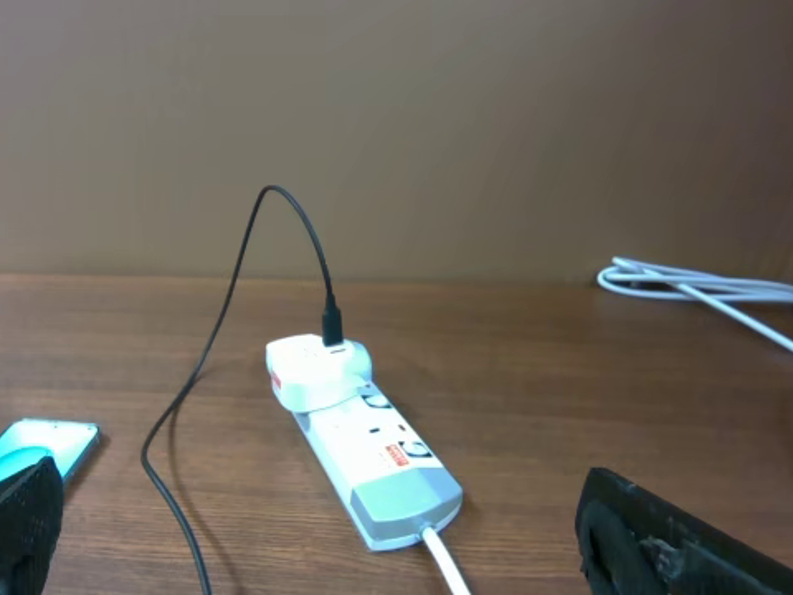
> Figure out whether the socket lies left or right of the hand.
right
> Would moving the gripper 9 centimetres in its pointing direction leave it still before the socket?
yep
